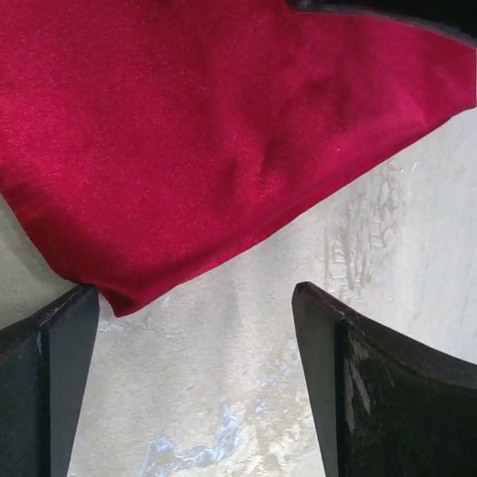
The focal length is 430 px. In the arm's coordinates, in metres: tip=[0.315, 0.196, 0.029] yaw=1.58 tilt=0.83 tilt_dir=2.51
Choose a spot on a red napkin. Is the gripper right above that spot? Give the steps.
Red napkin: at (168, 119)
Spot straight below the gripper: (170, 276)
Error right in the picture ≈ 0.002 m
Error up in the picture ≈ 0.056 m
Picture right, in the arm's axes = (cos(yaw), sin(yaw)) = (cos(1.58), sin(1.58)) = (-0.009, 1.000)
Picture up, in the arm's axes = (-sin(yaw), cos(yaw)) = (-1.000, -0.009)
Move = error right × picture right + error up × picture up = 0.002 × (-0.009, 1.000) + 0.056 × (-1.000, -0.009) = (-0.056, 0.001) m
New position = tip + move = (0.315, 0.196) + (-0.056, 0.001) = (0.259, 0.197) m
Distance to move = √((-0.056)² + 0.001²) = 0.056 m
Lined up (within 0.02 m)? 0.056 ≥ 0.02, so no
